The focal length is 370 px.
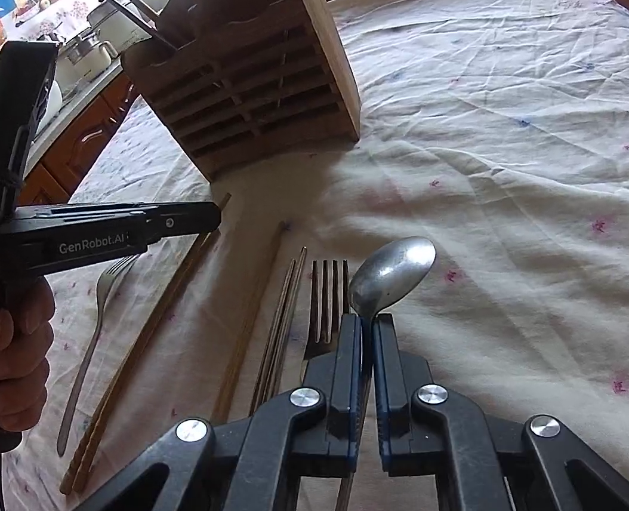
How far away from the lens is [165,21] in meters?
0.244

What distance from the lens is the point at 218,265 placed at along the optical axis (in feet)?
0.778

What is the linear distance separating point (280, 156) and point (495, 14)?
0.290 meters

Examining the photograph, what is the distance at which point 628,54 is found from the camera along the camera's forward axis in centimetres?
18.7

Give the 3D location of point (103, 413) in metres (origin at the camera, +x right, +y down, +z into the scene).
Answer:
(-0.146, 0.108, 0.204)

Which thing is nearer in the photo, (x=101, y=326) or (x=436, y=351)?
(x=436, y=351)

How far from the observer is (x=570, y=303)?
12.8 centimetres

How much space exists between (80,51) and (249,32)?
157.6 centimetres

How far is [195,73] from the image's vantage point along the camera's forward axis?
8.97 inches

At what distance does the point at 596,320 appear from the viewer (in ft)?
0.388

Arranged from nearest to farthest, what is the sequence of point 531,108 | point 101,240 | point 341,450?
point 341,450, point 101,240, point 531,108

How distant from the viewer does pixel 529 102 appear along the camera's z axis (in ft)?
0.673

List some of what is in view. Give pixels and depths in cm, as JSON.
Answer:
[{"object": "wrinkled white tablecloth", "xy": [533, 119], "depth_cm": 19.5}, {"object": "metal spoon", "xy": [393, 277], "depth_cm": 11.6}]

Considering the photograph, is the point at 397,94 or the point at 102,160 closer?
the point at 397,94

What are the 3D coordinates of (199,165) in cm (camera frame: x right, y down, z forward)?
(-10.1, -7.5, 29.9)

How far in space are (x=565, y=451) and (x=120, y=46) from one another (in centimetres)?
196.4

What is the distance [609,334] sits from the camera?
0.368 feet

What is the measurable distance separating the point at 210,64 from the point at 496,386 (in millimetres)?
251
